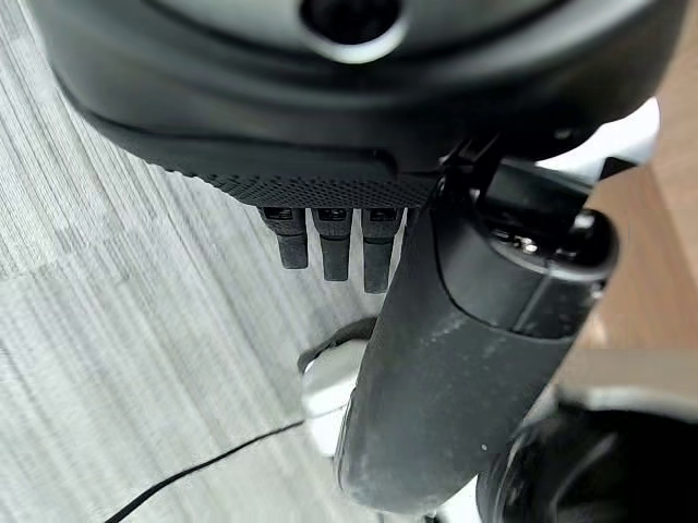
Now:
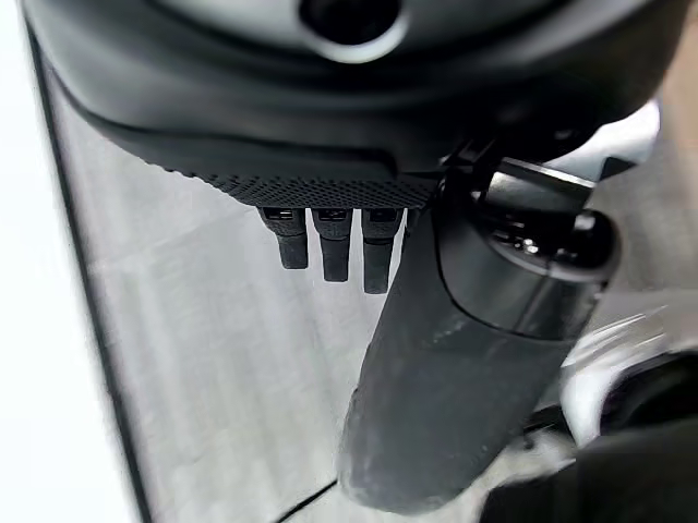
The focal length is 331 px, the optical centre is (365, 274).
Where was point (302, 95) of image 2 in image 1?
on the gripper
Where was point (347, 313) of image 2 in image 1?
[160, 385]
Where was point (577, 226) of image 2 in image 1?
on the gripper
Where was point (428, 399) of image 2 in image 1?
on the gripper
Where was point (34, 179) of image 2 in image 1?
out of view
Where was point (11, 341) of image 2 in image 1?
out of view
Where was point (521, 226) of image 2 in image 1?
on the gripper
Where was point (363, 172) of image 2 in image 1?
on the gripper
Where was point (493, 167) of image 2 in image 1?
on the gripper
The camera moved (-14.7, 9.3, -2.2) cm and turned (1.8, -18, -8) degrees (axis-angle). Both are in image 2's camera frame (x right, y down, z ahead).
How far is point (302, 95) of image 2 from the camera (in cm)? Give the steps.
Same point in image 1: it moves with the camera, so can't triangulate
Depth ≈ 4.8 cm
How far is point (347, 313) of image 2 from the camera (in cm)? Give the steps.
Same point in image 1: (160, 385)
Lens distortion: small
Without the rotation = (160, 385) rotated by (-1.8, 18, 8) degrees = (271, 362)
Parallax in x = 271 − 347 = -76 px
Pixels from centre = 271 − 365 = -94 px
Depth = (focal length × move right − pixels from centre × move ahead) ÷ parallax = (331 × (-14.7) − (-94) × (-2.2)) ÷ (-76) = (-4865.7 − 206.8) ÷ (-76) = -5072.5 ÷ (-76) = 66.7 cm
